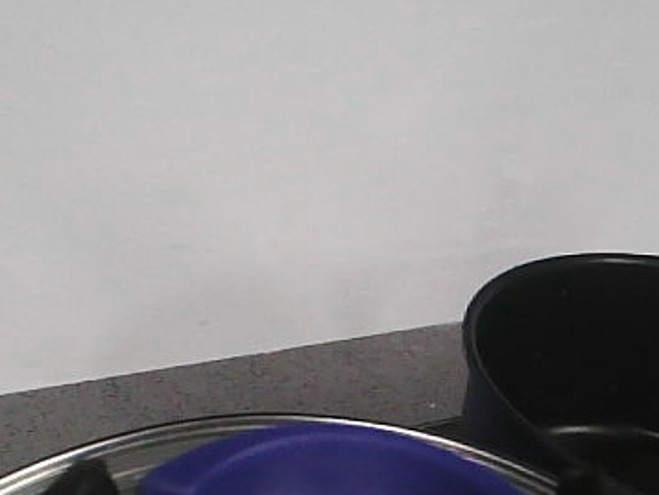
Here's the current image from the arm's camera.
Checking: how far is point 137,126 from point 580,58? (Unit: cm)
27.1 centimetres.
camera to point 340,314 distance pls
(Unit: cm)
56.2 centimetres.
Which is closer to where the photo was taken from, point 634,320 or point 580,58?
Point 634,320.
